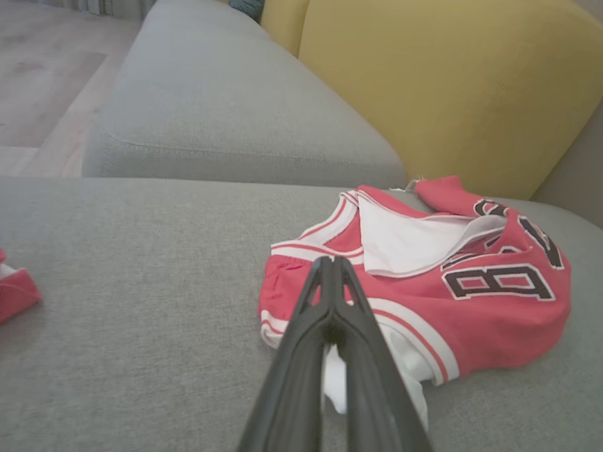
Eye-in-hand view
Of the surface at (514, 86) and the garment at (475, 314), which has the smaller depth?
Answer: the garment at (475, 314)
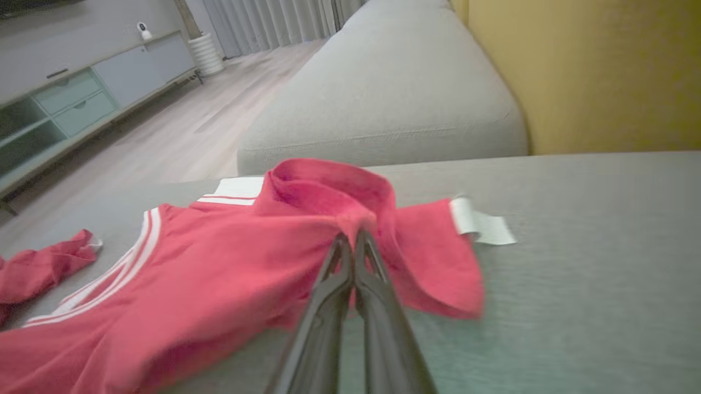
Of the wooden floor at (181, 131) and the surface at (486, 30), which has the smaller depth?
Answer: the surface at (486, 30)
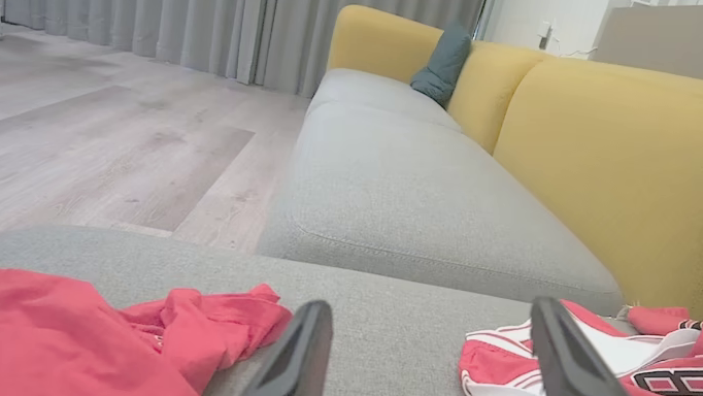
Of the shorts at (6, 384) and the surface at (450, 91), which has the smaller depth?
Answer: the shorts at (6, 384)
